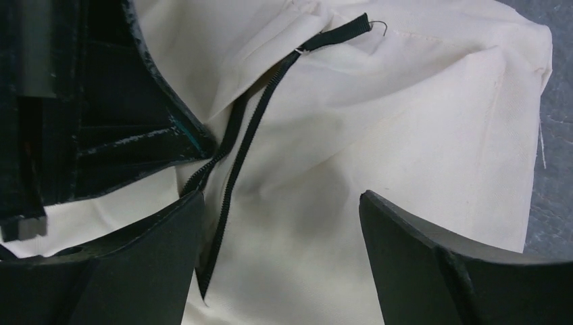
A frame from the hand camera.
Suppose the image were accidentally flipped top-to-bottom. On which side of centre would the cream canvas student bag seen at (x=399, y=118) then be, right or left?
Right

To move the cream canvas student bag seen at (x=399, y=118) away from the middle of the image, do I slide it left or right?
Right

